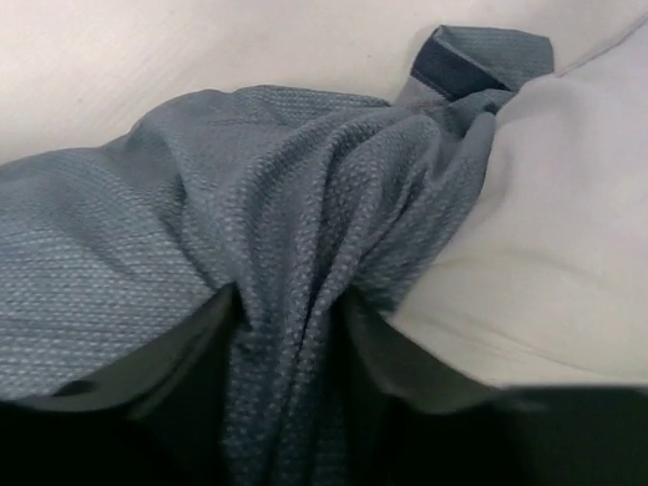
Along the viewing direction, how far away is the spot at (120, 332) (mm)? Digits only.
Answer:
152
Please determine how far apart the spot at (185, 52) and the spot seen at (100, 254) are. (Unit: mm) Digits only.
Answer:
174
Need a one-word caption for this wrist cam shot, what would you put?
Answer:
Grasping
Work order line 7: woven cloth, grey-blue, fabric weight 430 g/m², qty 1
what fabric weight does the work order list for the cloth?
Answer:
The work order lists 430 g/m².
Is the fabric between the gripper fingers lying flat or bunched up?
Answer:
It's bunched up into folds between the fingers.
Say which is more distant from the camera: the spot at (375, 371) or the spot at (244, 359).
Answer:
spot at (244, 359)
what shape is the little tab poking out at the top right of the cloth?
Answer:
a short, folded strip
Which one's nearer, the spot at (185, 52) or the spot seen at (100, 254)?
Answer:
spot seen at (100, 254)
